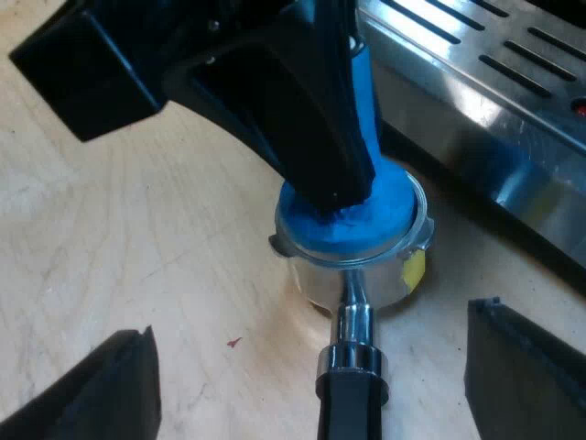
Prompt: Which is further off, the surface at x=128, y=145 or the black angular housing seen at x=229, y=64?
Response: The surface at x=128, y=145 is farther.

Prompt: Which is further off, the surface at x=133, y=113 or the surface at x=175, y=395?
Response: The surface at x=175, y=395 is farther.

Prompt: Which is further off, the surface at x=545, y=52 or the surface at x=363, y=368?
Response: The surface at x=545, y=52 is farther.

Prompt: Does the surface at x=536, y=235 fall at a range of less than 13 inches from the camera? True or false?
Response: True

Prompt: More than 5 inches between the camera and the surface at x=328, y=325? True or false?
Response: True

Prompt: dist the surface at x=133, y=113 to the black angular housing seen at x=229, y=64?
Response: roughly 2 inches

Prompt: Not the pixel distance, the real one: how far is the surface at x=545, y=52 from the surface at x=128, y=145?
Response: Roughly 8 inches.

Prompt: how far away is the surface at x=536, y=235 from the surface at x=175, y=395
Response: That's roughly 6 inches.

